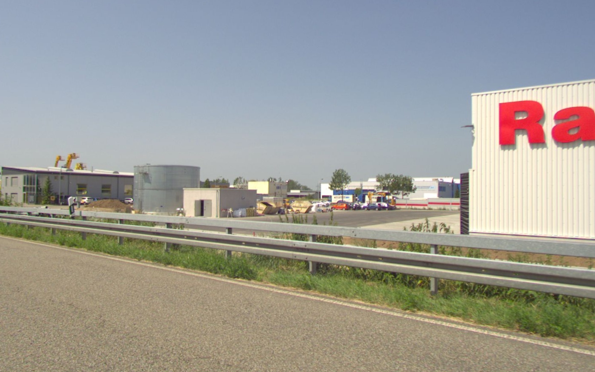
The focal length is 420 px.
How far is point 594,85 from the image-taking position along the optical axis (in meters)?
21.8

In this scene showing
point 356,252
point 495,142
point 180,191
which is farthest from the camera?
point 180,191

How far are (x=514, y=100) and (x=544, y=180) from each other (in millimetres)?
4212

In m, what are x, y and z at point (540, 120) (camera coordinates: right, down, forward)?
(12.05, -3.20, 22.83)

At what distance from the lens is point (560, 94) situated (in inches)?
884

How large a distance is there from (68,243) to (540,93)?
895 inches

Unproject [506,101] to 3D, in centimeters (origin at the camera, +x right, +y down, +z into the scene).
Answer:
(1084, -430, 2358)

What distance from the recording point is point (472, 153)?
2431 centimetres

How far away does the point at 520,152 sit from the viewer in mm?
23218

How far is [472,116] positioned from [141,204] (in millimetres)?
51616

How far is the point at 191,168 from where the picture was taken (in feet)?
214

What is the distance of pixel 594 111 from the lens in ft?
71.1

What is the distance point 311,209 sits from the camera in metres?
77.4

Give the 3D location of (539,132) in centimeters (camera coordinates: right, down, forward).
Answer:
(1196, -263, 2272)

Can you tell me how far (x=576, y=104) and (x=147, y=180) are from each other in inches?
2154

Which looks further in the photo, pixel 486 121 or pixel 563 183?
pixel 486 121

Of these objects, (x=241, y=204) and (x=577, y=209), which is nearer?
(x=577, y=209)

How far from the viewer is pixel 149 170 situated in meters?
62.7

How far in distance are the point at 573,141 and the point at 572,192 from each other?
2362 mm

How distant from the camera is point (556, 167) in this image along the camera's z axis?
22.5 m

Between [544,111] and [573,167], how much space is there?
9.76 ft

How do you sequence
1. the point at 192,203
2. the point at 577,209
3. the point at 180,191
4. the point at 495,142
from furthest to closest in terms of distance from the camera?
1. the point at 180,191
2. the point at 192,203
3. the point at 495,142
4. the point at 577,209

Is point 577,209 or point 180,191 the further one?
point 180,191
